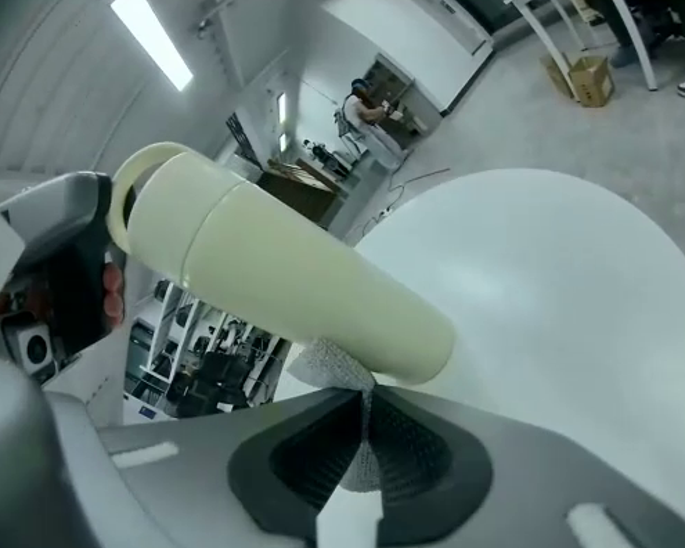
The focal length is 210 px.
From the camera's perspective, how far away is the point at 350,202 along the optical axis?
345.1 centimetres

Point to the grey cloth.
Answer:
(325, 364)

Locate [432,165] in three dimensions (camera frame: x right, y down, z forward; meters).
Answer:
(0.939, -1.185, 1.994)

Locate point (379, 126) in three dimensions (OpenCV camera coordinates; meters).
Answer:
(0.591, -2.577, 3.211)

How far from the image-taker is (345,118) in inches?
97.34

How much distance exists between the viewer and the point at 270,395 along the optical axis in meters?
2.455

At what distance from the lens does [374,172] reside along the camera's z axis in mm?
3334

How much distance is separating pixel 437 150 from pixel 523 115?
3.611 feet

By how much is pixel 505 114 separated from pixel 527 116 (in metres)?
0.338

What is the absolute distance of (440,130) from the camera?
2.336 metres

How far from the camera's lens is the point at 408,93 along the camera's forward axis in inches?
92.26

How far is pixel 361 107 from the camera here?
2338 mm

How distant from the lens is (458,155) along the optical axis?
1.616m
